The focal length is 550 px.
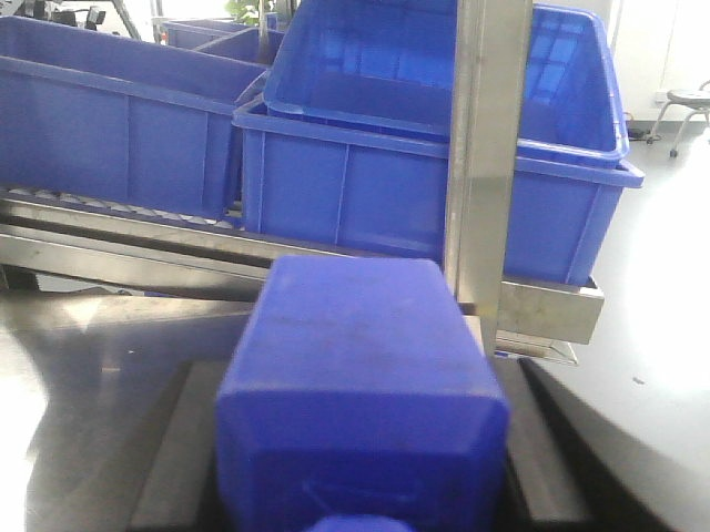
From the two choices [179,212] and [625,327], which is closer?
[179,212]

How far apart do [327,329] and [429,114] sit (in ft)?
2.632

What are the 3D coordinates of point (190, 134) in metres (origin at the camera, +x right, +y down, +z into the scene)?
(-0.210, -0.145, 0.706)

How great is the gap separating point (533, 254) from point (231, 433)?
62.5 cm

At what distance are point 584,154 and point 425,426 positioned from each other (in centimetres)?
59.4

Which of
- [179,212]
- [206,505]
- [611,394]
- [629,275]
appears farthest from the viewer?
[629,275]

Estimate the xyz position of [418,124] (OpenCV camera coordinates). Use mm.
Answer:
(72, -140, 627)

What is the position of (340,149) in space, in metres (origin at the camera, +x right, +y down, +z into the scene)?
(-0.017, -0.115, 0.638)

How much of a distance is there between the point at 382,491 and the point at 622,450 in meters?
0.035

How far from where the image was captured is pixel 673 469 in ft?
0.250

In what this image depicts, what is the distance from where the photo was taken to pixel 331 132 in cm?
62.4

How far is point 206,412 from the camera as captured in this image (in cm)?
9.1

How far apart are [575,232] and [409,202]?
0.193 meters

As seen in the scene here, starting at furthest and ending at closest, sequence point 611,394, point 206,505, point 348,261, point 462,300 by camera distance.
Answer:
point 611,394 → point 462,300 → point 348,261 → point 206,505

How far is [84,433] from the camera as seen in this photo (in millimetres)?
441

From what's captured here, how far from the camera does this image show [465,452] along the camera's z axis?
0.243 ft

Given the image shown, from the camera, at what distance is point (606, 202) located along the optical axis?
624 mm

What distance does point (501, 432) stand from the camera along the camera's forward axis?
0.254 feet

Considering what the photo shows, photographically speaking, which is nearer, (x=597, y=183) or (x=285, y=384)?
(x=285, y=384)

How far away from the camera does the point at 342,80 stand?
88.1 centimetres

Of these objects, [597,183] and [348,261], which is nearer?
[348,261]

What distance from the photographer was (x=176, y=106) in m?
0.691
